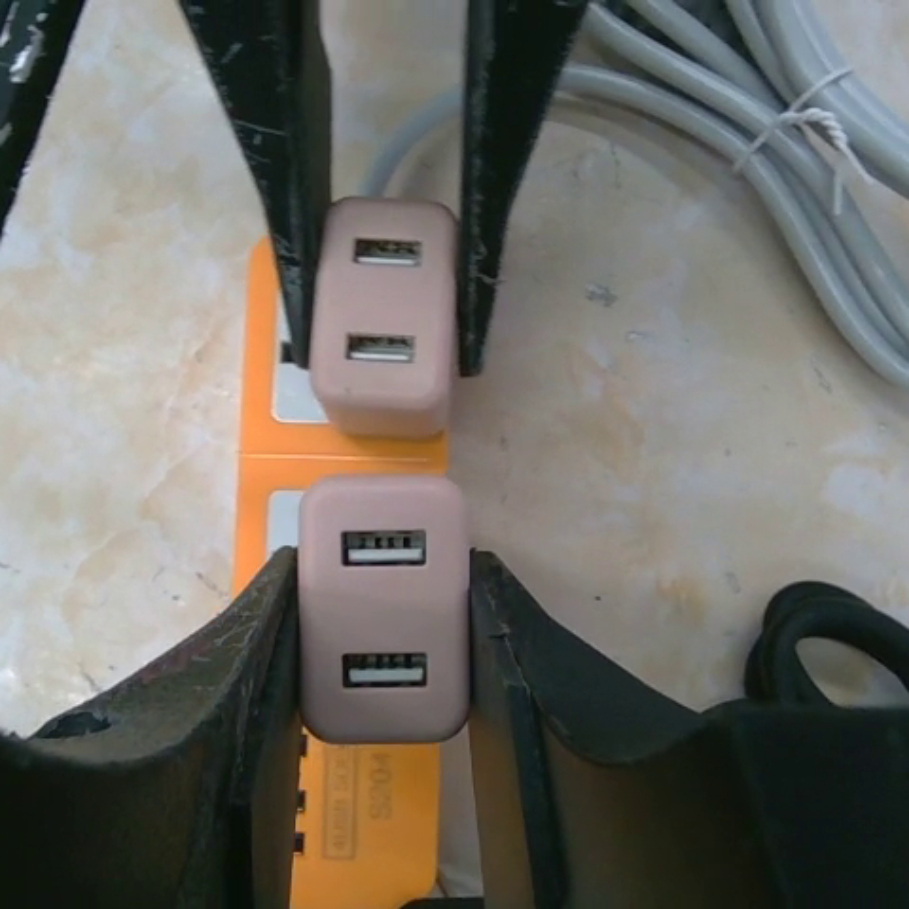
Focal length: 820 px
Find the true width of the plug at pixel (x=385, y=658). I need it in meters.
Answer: 0.024
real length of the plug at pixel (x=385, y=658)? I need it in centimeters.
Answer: 3.9
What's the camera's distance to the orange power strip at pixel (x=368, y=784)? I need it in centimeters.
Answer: 18.3
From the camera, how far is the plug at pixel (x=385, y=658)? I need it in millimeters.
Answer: 121
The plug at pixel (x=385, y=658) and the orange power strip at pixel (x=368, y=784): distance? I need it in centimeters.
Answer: 7.6
